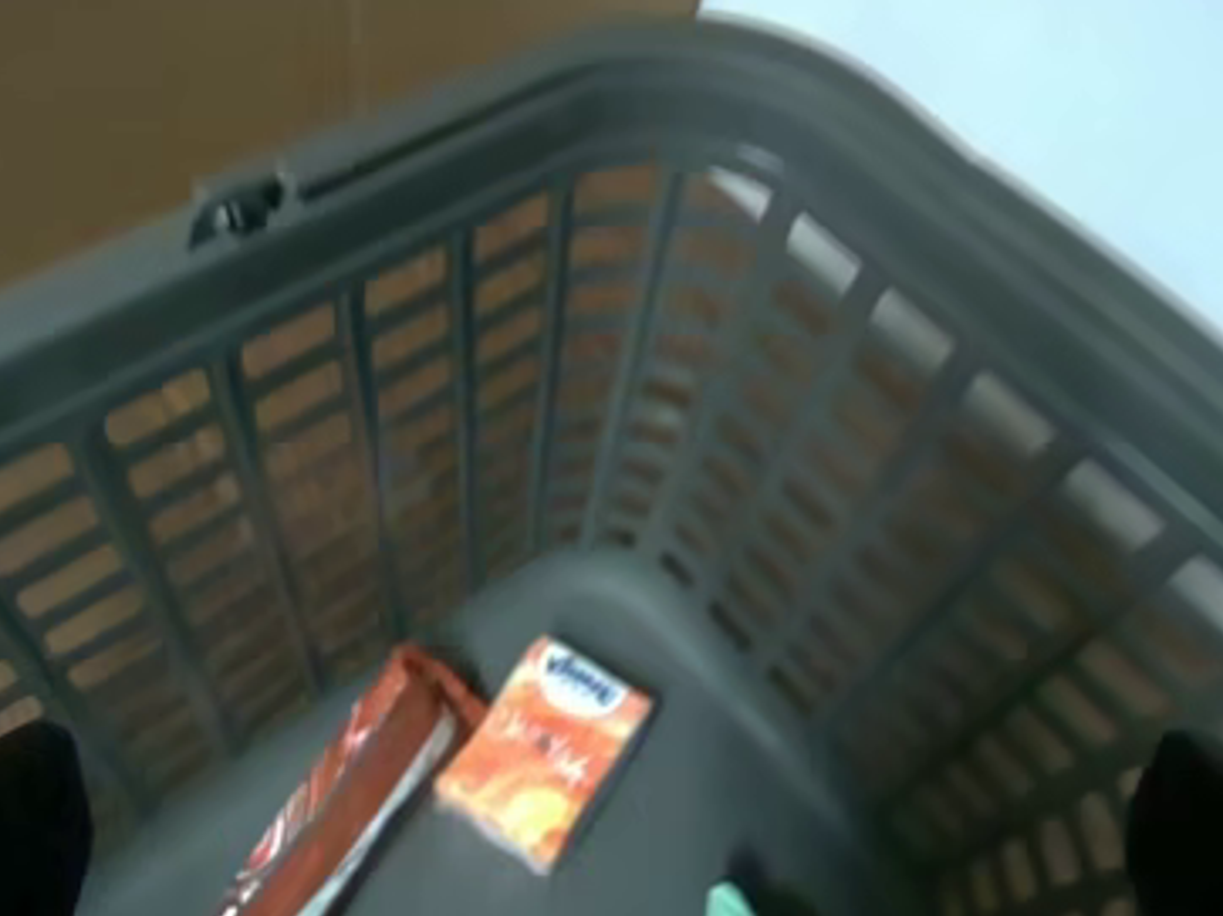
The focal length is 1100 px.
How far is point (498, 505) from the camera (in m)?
0.41
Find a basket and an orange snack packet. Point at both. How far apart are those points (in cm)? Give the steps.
Basket: pixel (619, 363), depth: about 38.5 cm
Orange snack packet: pixel (521, 779), depth: about 39.7 cm
Difference across the image: about 15.4 cm
Depth difference = 39.7 - 38.5 = 1.2 cm
Distance = sqrt(difference across the image^2 + depth difference^2) = sqrt(15.4^2 + 1.2^2) = 15.4 cm
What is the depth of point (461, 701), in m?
0.42
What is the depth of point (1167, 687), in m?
0.29
